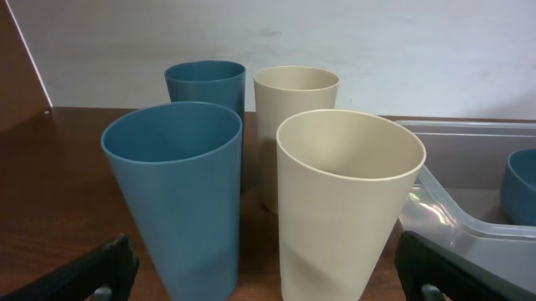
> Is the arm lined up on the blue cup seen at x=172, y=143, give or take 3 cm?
No.
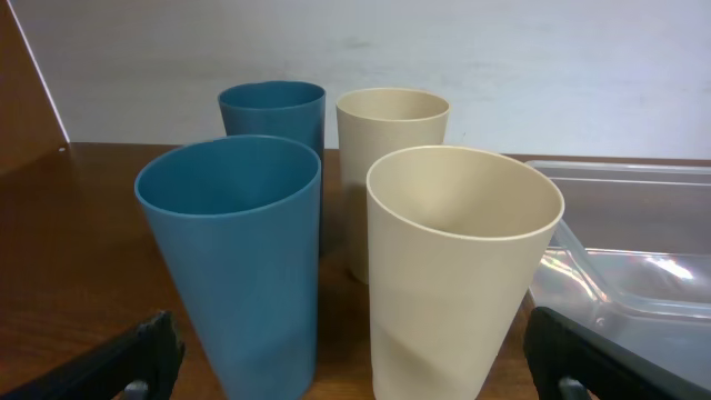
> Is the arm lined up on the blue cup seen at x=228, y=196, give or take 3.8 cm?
No.
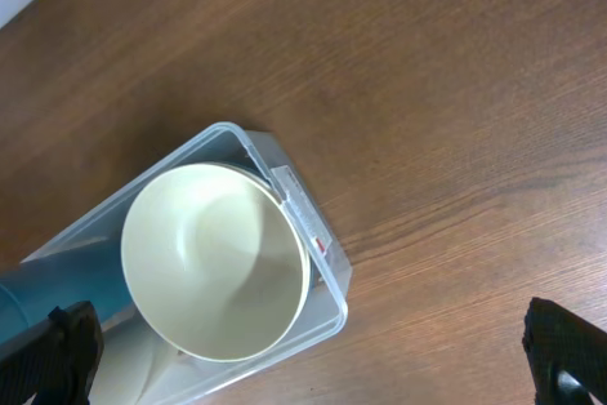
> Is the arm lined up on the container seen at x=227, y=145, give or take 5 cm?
No.
